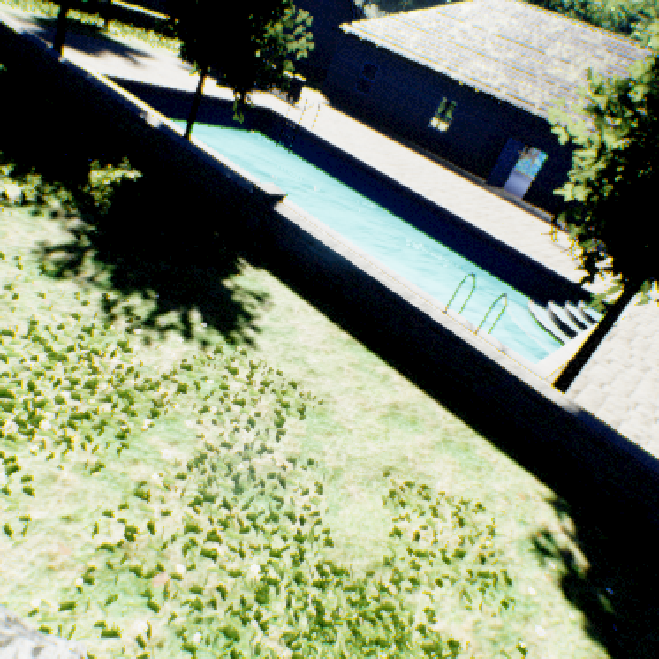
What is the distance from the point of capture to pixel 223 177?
1010 cm

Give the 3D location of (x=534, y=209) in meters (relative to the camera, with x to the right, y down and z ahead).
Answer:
(9.10, -5.40, 25.90)

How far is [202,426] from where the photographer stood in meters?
5.54

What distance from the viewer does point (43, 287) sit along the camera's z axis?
21.1 feet

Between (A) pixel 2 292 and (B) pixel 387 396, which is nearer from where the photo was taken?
(A) pixel 2 292

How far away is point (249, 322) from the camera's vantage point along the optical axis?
762 cm

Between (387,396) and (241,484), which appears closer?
(241,484)

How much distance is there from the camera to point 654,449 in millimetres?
9237

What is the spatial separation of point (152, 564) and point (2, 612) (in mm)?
1187

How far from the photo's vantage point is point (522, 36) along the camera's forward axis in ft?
94.0

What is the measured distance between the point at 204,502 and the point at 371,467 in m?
2.00

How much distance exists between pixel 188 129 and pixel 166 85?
24.7ft

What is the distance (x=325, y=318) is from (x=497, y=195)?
19144 millimetres

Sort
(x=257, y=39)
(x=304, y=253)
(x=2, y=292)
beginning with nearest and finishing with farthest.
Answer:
(x=2, y=292) → (x=304, y=253) → (x=257, y=39)

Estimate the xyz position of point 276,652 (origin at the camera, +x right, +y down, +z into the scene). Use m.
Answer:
(-0.38, 2.23, 3.88)

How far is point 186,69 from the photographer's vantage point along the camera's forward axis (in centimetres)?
2239

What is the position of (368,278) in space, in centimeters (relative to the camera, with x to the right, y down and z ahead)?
(57, -79, 867)

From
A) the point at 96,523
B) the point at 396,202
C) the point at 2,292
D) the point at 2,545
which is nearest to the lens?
the point at 2,545

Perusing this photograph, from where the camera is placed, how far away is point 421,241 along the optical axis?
1921 cm

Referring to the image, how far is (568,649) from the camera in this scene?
5042mm

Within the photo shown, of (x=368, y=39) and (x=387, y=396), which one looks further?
(x=368, y=39)

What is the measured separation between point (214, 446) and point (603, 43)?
99.5ft

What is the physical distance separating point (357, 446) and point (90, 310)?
3.43 m
